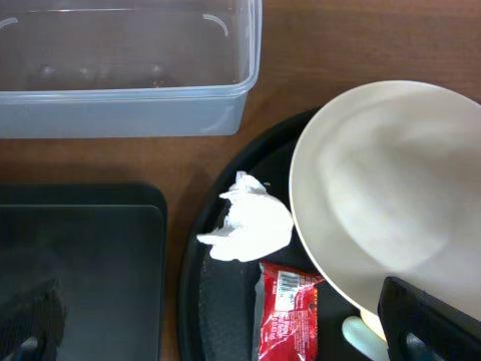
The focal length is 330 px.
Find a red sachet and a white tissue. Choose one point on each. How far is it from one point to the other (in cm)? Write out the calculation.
Red sachet: pixel (287, 291), depth: about 26.3 cm
White tissue: pixel (256, 232), depth: about 25.9 cm
Gap in the image plane: about 5.5 cm
Depth gap = 26.3 - 25.9 = 0.4 cm
Distance = sqrt(gap in the image plane^2 + depth gap^2) = sqrt(5.5^2 + 0.4^2) = 5.5 cm
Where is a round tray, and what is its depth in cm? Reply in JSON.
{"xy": [215, 304], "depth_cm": 27.4}
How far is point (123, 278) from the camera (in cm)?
28.2
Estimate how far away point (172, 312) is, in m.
0.27
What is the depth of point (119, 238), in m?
0.29
